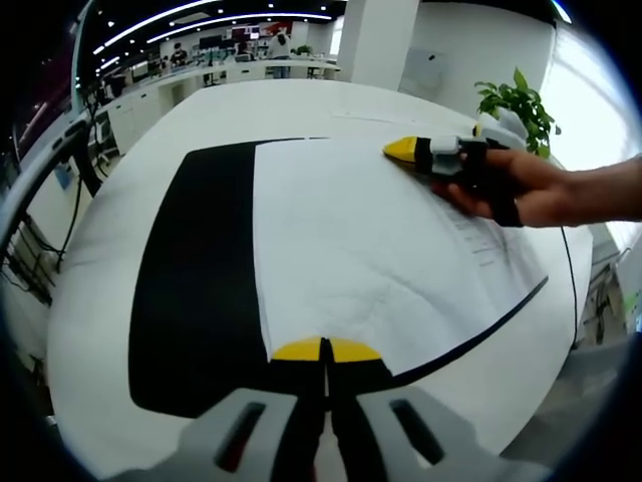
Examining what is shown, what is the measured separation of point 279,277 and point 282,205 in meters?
0.076

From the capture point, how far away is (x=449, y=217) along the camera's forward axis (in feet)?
0.669

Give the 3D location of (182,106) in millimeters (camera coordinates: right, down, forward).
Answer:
(-443, -420, 450)

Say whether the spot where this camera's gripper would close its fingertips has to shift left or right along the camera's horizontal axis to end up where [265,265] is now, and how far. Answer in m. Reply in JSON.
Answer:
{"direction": "left", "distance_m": 0.046}

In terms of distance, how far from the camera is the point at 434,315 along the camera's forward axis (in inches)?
5.21

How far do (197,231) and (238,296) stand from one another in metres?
0.077

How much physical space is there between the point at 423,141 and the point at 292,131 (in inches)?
8.25

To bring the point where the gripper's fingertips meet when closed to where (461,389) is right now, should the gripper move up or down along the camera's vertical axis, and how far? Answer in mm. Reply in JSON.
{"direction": "down", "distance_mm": 50}

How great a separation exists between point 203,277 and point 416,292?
0.160 meters

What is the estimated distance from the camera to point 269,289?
0.138m

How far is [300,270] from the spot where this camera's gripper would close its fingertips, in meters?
0.054

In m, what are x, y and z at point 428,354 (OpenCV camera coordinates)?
(0.071, 0.077, 0.115)

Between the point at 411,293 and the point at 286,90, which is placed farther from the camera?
the point at 286,90

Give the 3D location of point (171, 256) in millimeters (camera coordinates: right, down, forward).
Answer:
(-128, 13, 144)

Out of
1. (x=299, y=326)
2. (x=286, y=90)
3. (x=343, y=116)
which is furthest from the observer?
(x=286, y=90)

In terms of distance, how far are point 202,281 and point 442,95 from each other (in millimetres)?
3301

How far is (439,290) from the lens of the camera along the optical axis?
14.5 centimetres

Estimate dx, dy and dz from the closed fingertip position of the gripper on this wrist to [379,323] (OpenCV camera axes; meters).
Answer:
(0.033, -0.004, 0.013)

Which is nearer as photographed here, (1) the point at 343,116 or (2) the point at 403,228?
(2) the point at 403,228

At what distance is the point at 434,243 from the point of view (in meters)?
0.177

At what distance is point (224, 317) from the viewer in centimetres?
12.3

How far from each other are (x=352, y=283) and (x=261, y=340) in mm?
73

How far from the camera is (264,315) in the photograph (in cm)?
12.6

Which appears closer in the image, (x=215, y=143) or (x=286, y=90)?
(x=215, y=143)

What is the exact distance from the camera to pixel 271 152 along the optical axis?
25.6 cm

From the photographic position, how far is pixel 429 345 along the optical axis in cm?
11.8

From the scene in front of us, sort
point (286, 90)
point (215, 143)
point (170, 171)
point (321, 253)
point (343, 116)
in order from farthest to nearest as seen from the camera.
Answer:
1. point (286, 90)
2. point (343, 116)
3. point (215, 143)
4. point (170, 171)
5. point (321, 253)
